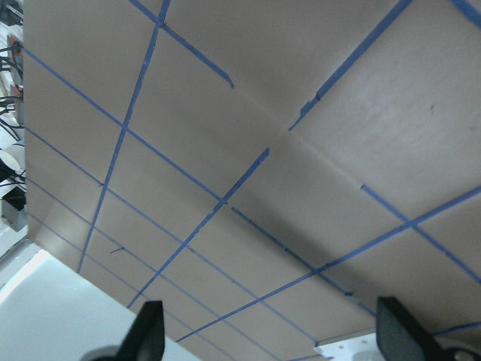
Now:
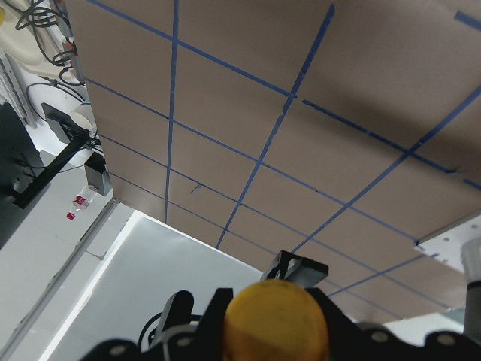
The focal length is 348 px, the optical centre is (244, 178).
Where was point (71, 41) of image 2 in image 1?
[20, 89]
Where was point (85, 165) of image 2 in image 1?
[3, 198]
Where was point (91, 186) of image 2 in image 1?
[4, 220]
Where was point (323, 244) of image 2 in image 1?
[233, 326]
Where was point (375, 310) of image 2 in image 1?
out of view
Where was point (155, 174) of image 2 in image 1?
[77, 227]
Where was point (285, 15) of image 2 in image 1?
[227, 141]
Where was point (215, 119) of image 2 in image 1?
[149, 198]
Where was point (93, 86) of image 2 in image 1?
[32, 136]
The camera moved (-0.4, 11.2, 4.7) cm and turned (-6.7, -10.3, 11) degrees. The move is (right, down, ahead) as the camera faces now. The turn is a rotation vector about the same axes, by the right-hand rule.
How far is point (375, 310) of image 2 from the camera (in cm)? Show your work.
Same point in image 1: out of view, so can't triangulate
Depth ≈ 132.1 cm
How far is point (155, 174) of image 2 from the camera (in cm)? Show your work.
Same point in image 1: (77, 227)
Lens distortion: small
With the camera's turn undone = (77, 227) rotated by (6.7, 10.3, -11) degrees = (157, 207)
Disparity in y = 207 − 174 = 33 px
Pixels from centre = 207 − 178 = 29 px
Depth = (focal length × move down − pixels from centre × move ahead) ÷ disparity = (348 × 11.2 − 29 × 4.7) ÷ 33 = (3897.6 − 136.3) ÷ 33 = 3761.3 ÷ 33 = 114.0 cm
